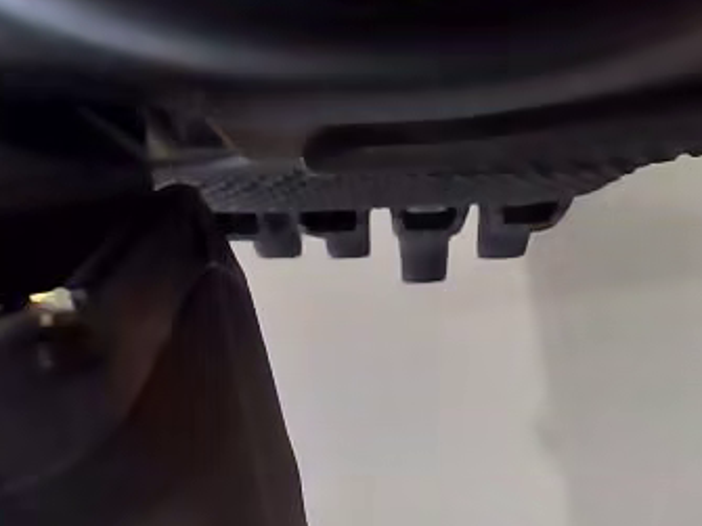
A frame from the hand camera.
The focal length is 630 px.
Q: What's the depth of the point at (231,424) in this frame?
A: Around 7.0 cm
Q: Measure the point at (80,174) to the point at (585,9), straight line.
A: Around 4.7 cm
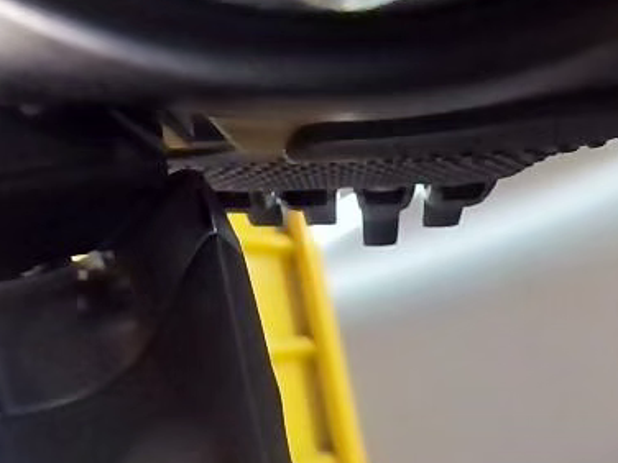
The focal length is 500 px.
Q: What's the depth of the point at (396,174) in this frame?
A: Around 7.9 cm
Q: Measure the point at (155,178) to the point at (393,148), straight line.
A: Around 3.1 cm
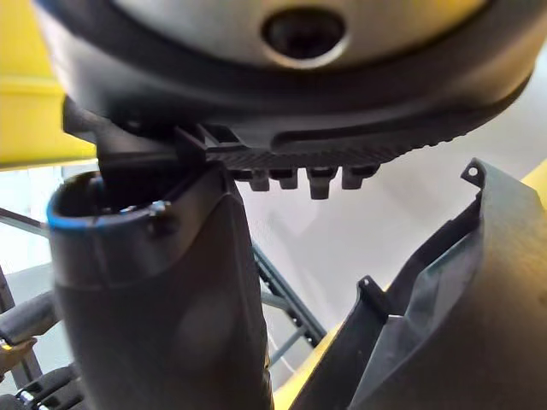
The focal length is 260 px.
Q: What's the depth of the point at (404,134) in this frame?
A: Around 6.3 cm
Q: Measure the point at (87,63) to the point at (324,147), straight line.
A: Around 5.3 cm
